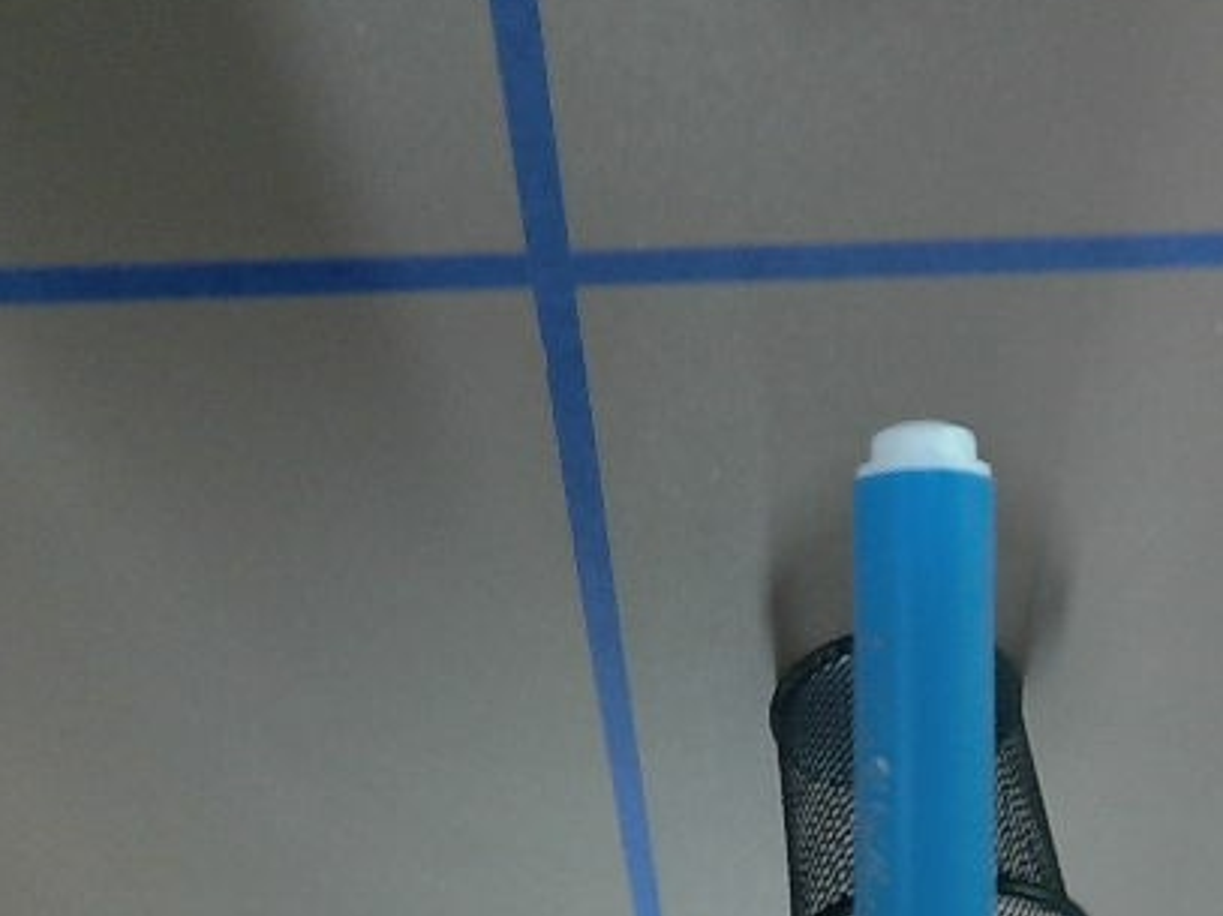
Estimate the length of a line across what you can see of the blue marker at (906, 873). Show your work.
Actual size ≈ 1.4 cm
Opposite edges: (857, 873), (993, 873)
Size in pixels = 993 - 857 = 136 px
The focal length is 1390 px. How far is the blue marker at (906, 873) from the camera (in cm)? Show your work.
Distance from the camera = focal length · actual size / size in pixels = 1390 · 1.4 / 136 = 14.3 cm
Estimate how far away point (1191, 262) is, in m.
0.34
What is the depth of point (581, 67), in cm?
29.6
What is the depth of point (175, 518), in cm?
37.7
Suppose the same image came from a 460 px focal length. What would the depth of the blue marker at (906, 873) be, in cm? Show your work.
Distance from the camera = focal length · actual size / size in pixels = 460 · 1.4 / 136 = 4.7 cm
